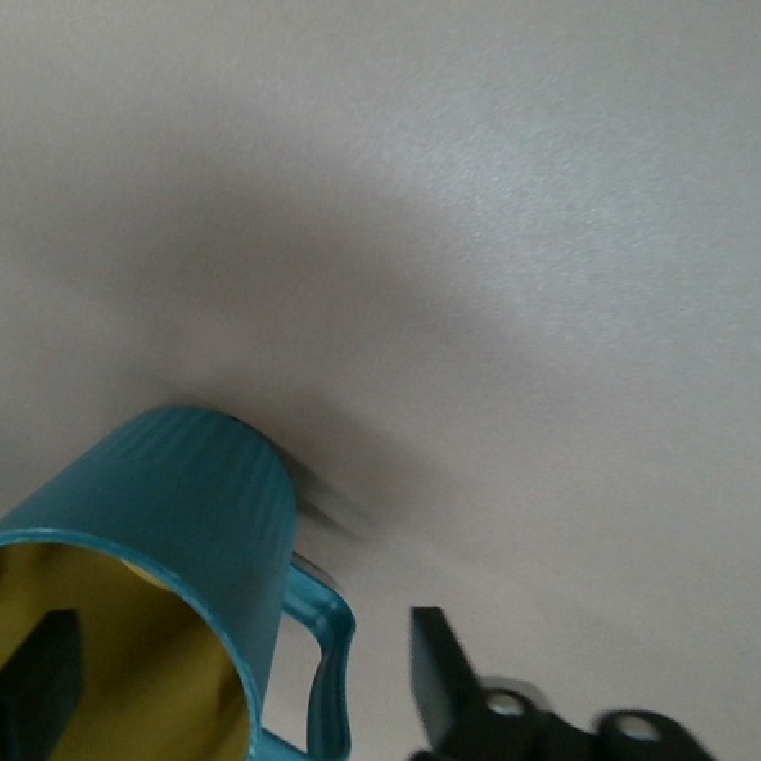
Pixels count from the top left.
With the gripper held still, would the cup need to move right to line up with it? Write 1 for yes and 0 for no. 1
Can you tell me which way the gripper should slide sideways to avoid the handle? Left.
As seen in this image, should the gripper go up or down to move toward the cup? Up.
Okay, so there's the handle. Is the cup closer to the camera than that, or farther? Closer.
